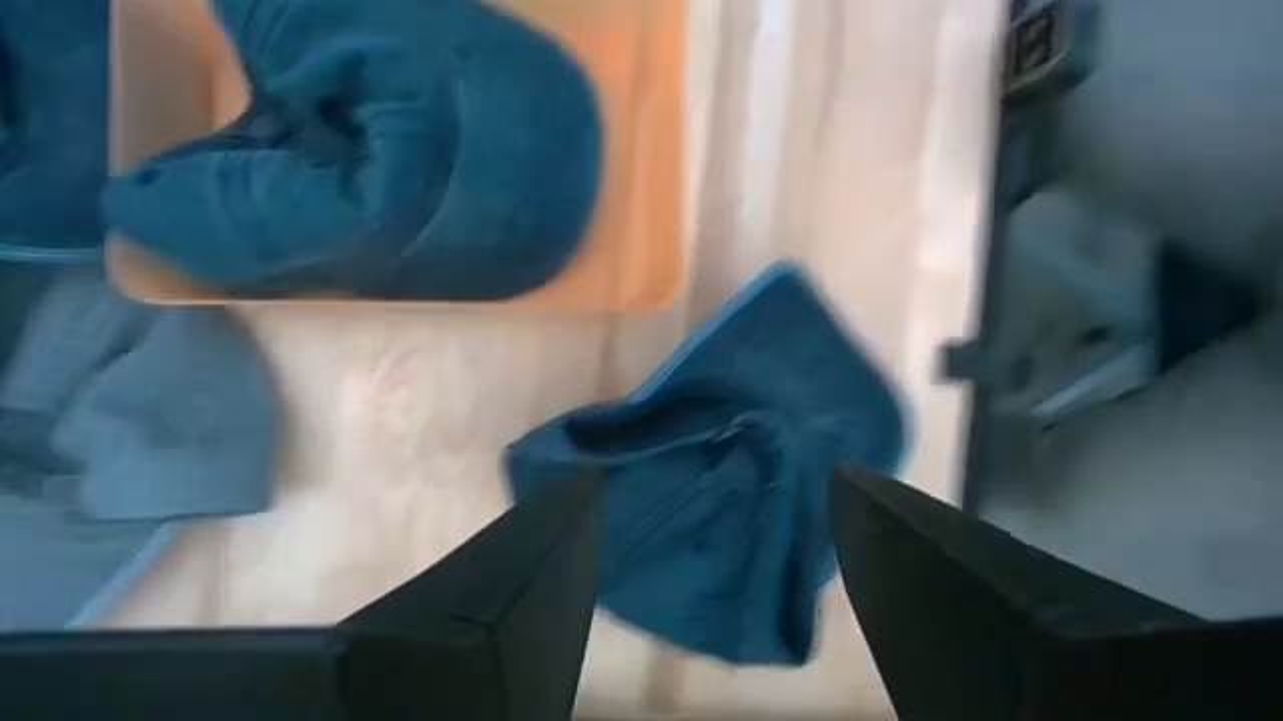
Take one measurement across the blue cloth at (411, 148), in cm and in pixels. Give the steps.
Real size ≈ 18.6 cm
Edge pixels: (188, 144), (601, 153)
Size in the image = sqrt((601 - 188)^2 + (153 - 144)^2) = 413 px
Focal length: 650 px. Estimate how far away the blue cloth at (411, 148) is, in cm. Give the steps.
Distance = focal length * real size / size in the image = 650 * 18.6 / 413 = 29.3 cm
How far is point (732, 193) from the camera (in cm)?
38.5
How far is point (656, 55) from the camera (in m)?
0.377
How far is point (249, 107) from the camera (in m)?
0.339
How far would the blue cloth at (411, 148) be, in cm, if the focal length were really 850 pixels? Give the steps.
Distance = focal length * real size / size in the image = 850 * 18.6 / 413 = 38.3 cm
